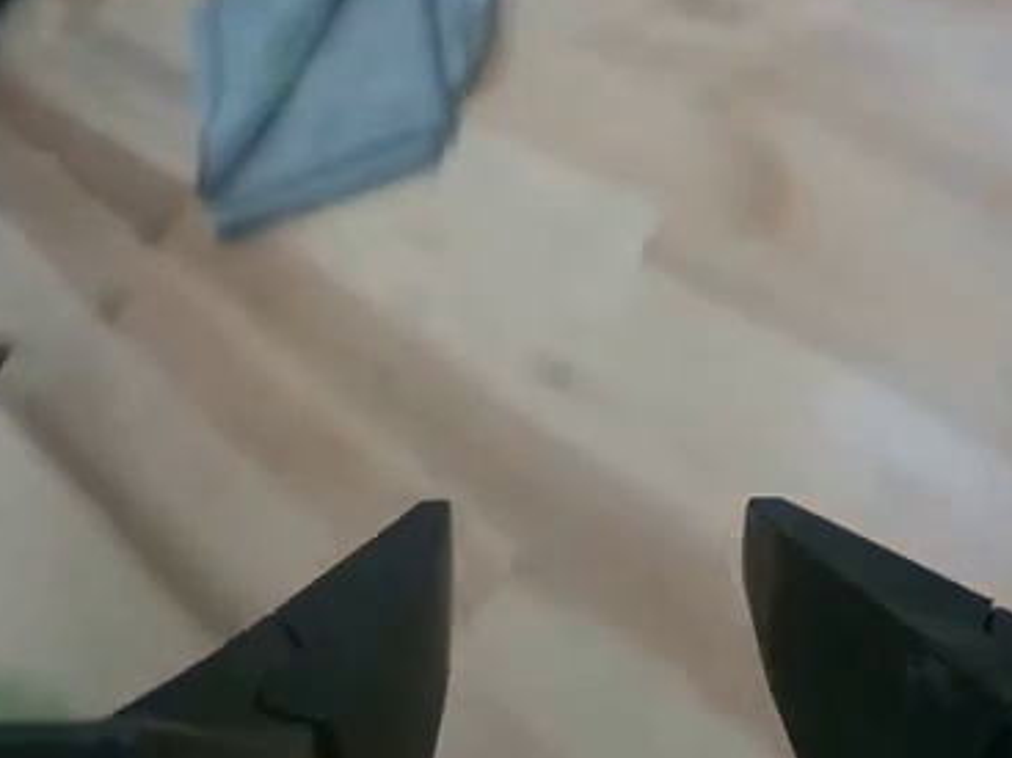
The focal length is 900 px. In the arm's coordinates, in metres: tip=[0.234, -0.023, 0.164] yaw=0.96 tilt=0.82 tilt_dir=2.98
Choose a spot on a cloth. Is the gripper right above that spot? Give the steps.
Cloth: pixel (348, 17)
Where the gripper would land: (812, 639)
Error right in the picture ≈ -0.179 m
Error up in the picture ≈ 0.291 m
Picture right, in the arm's axes = (cos(yaw), sin(yaw)) = (cos(0.96), sin(0.96)) = (0.574, 0.819)
Picture up, in the arm's axes = (-sin(yaw), cos(yaw)) = (-0.819, 0.574)
Move = error right · picture right + error up · picture up = -0.179 · (0.574, 0.819) + 0.291 · (-0.819, 0.574) = (-0.341, 0.020) m
Target = tip + move = (0.234, -0.023) + (-0.341, 0.020) = (-0.107, -0.003) m
Distance to move = √((-0.341)² + 0.020²) = 0.342 m
Lined up (within 0.02 m)? 0.342 ≥ 0.02, so no
